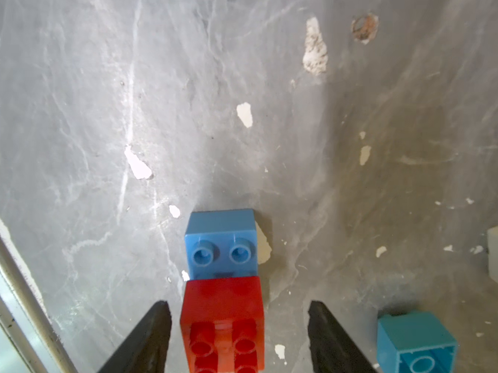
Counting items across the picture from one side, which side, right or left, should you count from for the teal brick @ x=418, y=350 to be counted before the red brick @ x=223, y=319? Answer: right
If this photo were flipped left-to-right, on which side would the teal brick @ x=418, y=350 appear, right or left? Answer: left
